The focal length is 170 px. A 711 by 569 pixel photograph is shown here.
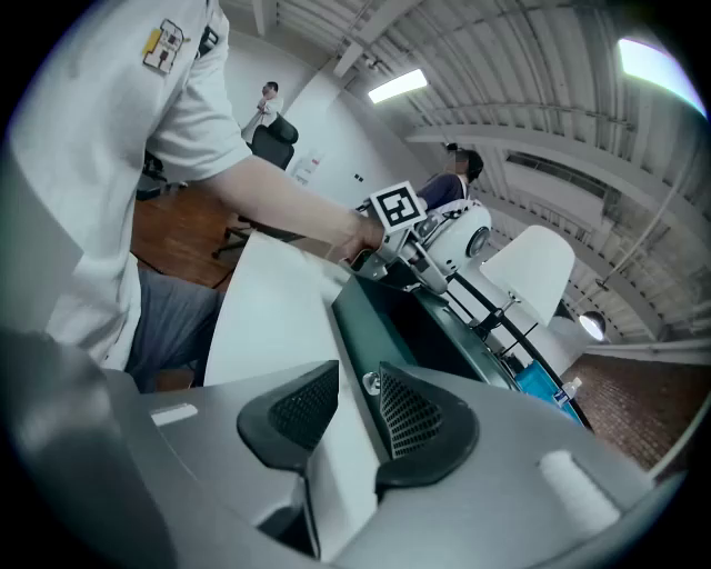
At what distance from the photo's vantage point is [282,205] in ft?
0.72

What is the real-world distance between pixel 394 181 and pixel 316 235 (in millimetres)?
4366

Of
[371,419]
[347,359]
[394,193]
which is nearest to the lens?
[371,419]

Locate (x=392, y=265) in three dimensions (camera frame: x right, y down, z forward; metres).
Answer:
(0.066, -0.030, 0.300)

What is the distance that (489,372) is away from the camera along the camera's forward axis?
0.16 metres

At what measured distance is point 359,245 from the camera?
26.1cm

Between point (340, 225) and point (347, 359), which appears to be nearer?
point (347, 359)

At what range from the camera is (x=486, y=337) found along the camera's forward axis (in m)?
0.35

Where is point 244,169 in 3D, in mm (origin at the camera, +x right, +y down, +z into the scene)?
(-163, -164, 191)

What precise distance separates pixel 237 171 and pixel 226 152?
0.04 metres

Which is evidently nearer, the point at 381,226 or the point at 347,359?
the point at 347,359

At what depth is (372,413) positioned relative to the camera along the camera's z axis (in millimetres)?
132

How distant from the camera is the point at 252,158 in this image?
0.647 ft

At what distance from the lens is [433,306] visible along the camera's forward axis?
0.27m

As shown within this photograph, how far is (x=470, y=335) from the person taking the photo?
259mm

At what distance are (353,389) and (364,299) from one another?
96 millimetres

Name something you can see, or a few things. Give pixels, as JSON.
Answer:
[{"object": "small metal knob", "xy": [370, 383]}]
